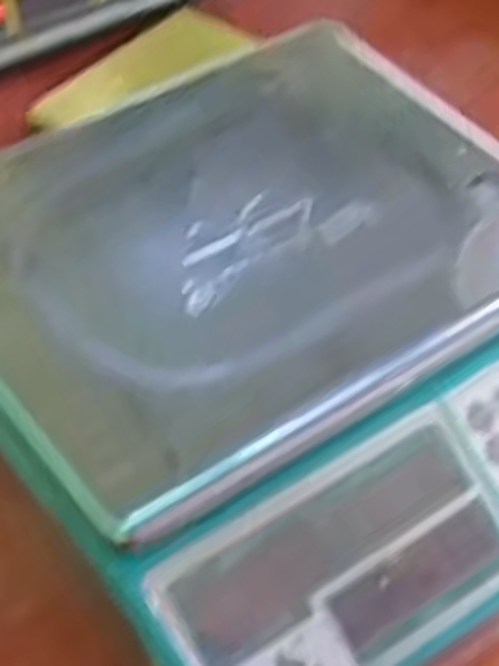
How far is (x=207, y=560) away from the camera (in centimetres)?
44.3

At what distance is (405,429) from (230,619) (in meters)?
0.117

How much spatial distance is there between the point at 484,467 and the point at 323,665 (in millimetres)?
119

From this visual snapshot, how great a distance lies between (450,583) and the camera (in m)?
0.484

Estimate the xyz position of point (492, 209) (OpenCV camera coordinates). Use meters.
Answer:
(0.117, -0.059, 0.554)

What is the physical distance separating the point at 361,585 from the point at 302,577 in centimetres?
2.8

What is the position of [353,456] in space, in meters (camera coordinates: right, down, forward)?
(0.045, 0.054, 0.482)

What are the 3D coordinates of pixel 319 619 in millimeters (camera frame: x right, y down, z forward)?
(29, 120, 458)

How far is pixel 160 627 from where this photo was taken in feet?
1.420

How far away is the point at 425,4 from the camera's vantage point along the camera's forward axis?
34.64 inches

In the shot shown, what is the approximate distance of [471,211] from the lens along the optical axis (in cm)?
55.3

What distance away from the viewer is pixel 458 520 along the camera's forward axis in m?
0.491

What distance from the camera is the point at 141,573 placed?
0.436m

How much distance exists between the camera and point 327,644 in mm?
456

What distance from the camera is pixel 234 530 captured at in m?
0.453
